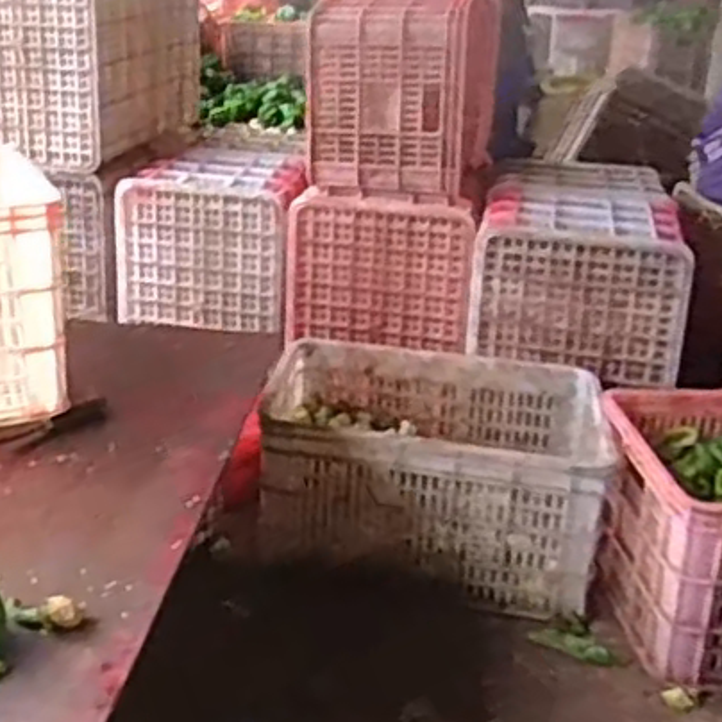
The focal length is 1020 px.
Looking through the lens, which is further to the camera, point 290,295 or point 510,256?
point 290,295

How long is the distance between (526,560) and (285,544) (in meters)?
0.362

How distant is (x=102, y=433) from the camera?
4.370 ft

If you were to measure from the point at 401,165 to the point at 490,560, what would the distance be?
0.708 meters

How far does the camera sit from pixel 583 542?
1.523 m

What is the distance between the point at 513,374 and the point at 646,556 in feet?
1.279

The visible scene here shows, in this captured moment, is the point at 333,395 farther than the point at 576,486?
Yes

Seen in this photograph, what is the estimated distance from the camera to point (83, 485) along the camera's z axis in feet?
4.296

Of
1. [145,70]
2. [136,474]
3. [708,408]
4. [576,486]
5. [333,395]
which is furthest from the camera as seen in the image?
[145,70]

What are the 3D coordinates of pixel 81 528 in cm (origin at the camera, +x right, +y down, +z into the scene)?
(-36.0, 21.5, 130.3)

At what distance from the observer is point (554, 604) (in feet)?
5.231

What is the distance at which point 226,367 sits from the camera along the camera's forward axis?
1707 millimetres

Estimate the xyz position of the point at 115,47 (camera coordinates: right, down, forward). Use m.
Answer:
(-0.561, -0.719, 2.231)

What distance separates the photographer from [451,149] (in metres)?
1.817

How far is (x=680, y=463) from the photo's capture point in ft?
5.317

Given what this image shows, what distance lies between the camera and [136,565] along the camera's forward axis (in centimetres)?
131.8

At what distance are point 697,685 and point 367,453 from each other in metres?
0.524

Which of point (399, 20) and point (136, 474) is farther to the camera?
point (399, 20)

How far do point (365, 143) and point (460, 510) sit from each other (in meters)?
0.686

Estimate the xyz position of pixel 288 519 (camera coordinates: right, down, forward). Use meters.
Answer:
(-0.117, 0.244, 1.624)

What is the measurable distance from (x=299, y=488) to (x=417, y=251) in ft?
1.612

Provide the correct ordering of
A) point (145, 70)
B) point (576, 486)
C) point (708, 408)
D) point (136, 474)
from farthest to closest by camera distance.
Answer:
point (145, 70) → point (708, 408) → point (576, 486) → point (136, 474)

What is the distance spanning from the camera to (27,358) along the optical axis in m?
1.258
